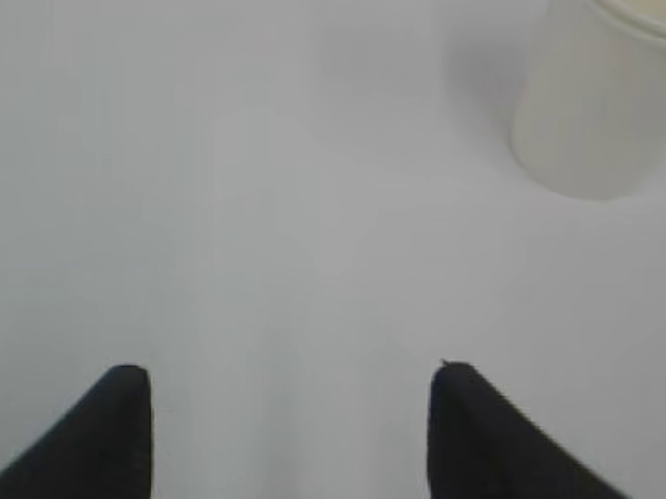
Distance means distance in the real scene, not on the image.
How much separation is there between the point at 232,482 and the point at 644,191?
0.604 feet

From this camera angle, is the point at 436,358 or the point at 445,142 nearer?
the point at 436,358

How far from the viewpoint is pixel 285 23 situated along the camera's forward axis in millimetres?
332

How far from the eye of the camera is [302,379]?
0.790ft

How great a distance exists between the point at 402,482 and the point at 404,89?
15.8cm

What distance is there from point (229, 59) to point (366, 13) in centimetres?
6.7

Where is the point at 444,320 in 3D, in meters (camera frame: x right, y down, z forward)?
(0.036, 0.023, 0.258)

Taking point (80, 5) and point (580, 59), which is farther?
point (80, 5)

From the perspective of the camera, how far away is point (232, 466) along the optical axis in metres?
0.22

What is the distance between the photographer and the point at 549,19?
246 mm

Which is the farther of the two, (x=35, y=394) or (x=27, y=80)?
(x=27, y=80)

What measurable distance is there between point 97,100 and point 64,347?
0.346ft

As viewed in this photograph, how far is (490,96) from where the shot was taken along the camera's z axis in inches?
12.55

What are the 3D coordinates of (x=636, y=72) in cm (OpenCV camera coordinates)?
(8.5, -5.0, 22.8)

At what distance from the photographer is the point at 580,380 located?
0.825ft

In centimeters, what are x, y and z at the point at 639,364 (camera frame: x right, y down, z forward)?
(9.6, 3.6, 25.7)

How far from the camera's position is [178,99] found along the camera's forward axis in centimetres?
30.0

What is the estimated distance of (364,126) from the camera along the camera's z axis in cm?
30.3

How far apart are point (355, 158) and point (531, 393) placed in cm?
10.5

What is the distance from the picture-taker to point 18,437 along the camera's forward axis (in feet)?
0.72

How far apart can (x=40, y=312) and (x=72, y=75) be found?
0.351ft
